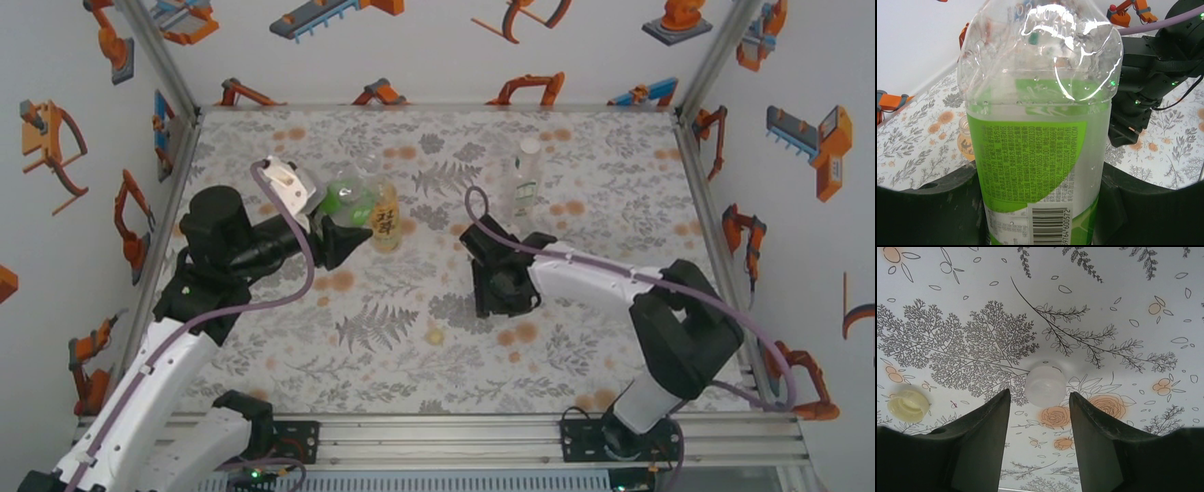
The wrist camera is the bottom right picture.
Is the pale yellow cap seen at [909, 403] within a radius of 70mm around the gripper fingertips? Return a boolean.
false

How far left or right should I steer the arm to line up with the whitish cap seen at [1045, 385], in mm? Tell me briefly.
It comes to 5mm to the right.

